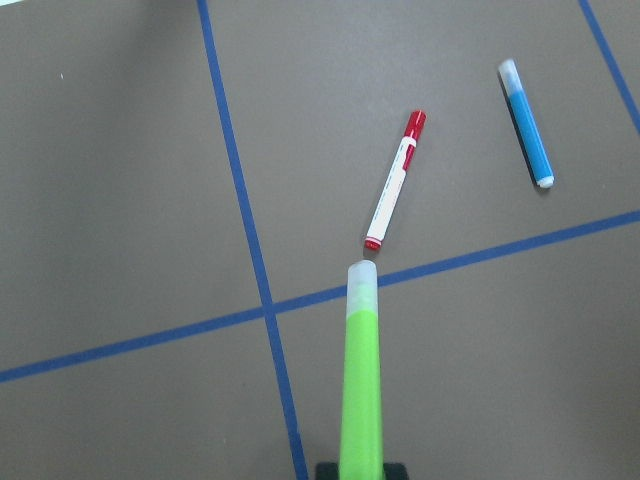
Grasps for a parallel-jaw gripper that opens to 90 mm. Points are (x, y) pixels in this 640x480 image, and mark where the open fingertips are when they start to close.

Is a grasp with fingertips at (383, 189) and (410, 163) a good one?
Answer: No

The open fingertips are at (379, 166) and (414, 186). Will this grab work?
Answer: Yes

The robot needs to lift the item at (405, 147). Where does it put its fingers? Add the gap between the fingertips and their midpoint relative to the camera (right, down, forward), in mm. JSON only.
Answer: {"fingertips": [[377, 174], [413, 185]], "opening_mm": 36, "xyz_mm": [73, -56, 444]}

